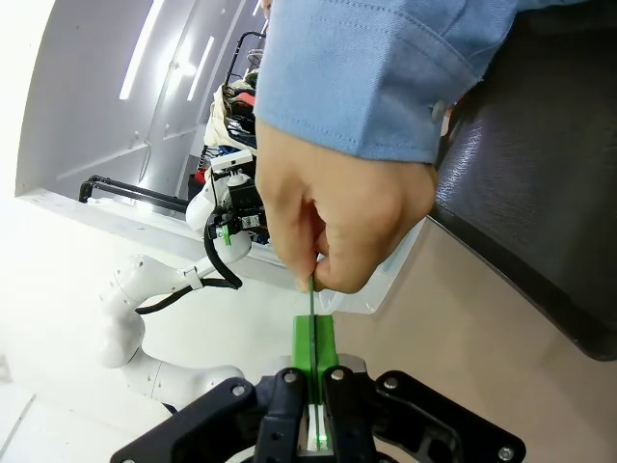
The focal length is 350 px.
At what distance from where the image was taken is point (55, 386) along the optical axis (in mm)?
2126

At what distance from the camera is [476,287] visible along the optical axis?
40.5 centimetres

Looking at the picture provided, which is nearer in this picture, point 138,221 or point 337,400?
point 337,400

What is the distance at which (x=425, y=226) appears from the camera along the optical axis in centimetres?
58.4

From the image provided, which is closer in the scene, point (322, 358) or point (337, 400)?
point (337, 400)

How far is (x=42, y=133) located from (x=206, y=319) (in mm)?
1596

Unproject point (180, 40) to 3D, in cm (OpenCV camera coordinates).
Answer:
(-159.6, -245.4, 364.6)

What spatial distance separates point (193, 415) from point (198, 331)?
1.942 metres

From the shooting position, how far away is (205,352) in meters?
1.932

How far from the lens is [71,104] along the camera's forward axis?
1.911 metres

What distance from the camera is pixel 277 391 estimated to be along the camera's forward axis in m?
0.114

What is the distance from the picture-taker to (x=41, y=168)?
179.6cm

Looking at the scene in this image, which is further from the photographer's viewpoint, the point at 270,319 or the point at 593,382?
the point at 270,319

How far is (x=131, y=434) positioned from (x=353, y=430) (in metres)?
3.230

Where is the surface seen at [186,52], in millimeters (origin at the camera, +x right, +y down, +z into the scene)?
(-1639, -2485, 4005)

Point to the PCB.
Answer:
(311, 297)

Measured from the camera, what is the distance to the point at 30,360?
201.4 centimetres

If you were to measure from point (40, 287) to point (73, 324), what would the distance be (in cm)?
33.4
